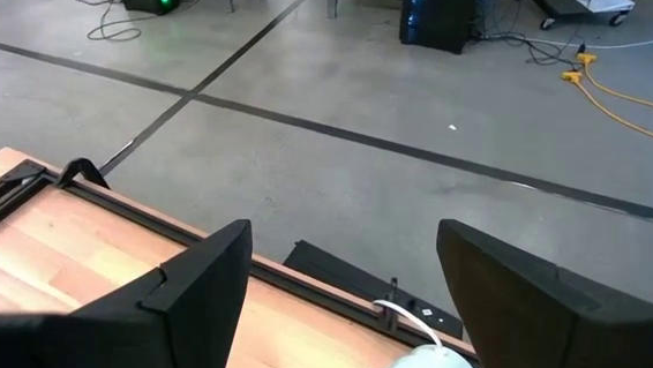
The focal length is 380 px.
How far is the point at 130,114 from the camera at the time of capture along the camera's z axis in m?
2.274

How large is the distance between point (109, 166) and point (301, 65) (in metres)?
1.408

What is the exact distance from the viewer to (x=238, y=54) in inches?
107.79

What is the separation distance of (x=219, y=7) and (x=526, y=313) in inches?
148.46

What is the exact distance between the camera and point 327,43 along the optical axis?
110.94 inches

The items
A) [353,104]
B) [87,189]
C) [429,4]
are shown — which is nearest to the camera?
[87,189]

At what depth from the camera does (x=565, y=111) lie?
85.48 inches

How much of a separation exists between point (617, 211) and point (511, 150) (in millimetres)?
523

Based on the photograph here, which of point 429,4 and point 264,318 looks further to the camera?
point 429,4

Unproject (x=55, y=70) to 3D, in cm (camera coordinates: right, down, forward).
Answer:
(-199.8, -83.5, 265.0)

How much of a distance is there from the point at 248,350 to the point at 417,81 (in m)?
2.225

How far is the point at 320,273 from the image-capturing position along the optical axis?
0.972 meters

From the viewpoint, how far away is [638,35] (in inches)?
107.28

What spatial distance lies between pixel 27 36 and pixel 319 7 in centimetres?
250.7

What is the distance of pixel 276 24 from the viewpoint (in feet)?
10.036

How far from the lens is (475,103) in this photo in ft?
7.387

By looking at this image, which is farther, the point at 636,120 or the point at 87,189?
the point at 636,120

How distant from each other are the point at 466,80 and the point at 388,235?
135.7cm

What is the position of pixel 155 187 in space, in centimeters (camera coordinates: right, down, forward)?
(-86.7, 1.6, 186.2)

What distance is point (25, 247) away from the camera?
24.56 inches

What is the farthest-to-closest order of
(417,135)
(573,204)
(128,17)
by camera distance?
(128,17) → (417,135) → (573,204)

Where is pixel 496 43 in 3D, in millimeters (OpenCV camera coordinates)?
(1242, -1030, 2728)

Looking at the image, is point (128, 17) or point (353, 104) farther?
point (128, 17)
